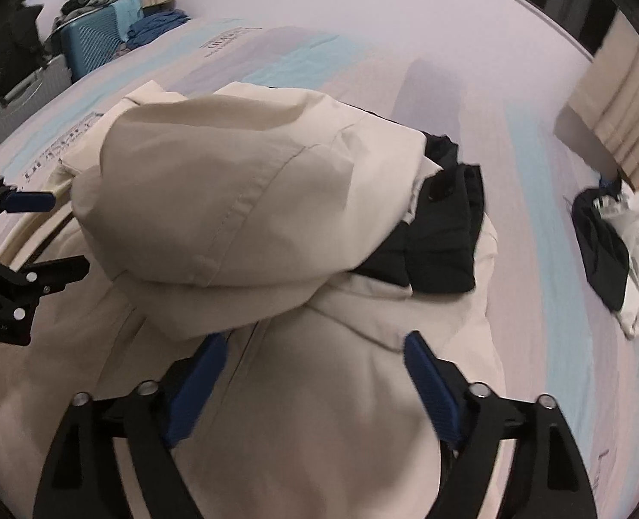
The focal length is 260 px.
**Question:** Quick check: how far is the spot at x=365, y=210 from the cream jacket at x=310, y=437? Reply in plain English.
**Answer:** Roughly 15.9cm in a straight line.

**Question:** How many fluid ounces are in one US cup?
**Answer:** 8 fluid ounces

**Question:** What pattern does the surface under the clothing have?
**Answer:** Pastel stripes with some printed lettering

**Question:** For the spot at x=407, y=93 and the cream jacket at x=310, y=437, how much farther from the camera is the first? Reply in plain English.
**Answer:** Just about 32.3cm.

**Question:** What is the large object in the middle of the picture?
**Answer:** A cream hooded jacket

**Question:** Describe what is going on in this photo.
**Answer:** A hooded piece of clothing lies on a pale, striped surface, with black gripper parts with dark blue pads reaching in from the left and bottom edges. Other cloth items and a ribbed blue container sit around the edges of the scene.

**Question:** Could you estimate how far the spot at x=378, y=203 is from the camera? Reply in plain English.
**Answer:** Maybe 18.3cm.

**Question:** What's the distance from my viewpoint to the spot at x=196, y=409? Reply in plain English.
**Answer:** It's 7.2cm away.

